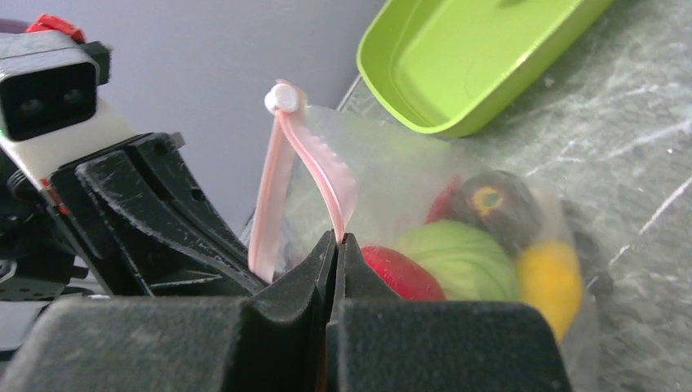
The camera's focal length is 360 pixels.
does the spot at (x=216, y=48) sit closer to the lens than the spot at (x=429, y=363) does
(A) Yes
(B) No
(B)
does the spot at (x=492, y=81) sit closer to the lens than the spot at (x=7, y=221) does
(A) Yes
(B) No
(B)
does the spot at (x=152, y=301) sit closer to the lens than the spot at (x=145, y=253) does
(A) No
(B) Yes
(B)
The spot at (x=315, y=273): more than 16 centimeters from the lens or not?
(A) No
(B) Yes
(A)
